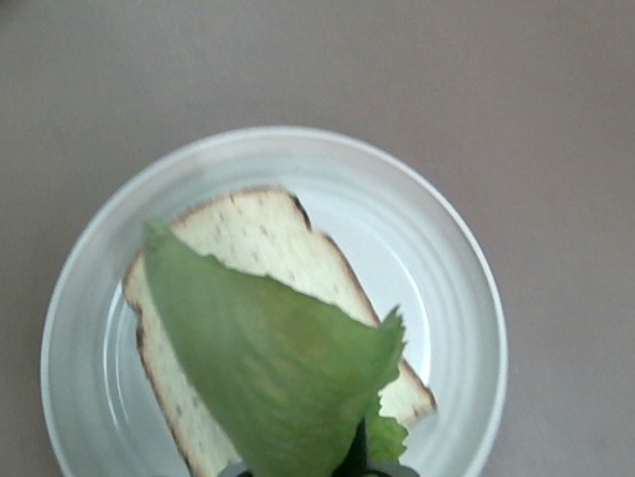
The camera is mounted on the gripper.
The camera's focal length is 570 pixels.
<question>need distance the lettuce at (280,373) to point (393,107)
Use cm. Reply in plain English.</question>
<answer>Somewhere around 20.3 cm.</answer>
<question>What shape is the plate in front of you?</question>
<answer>Round</answer>
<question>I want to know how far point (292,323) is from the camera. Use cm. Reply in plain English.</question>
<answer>The camera is 13.2 cm from point (292,323).</answer>
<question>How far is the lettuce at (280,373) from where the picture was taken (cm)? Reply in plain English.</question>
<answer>12.7 cm, roughly.</answer>
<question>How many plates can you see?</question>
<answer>One</answer>
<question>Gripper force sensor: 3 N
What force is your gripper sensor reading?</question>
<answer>My gripper force sensor reads 3 N.</answer>
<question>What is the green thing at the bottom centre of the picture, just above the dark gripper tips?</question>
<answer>A lettuce leaf</answer>
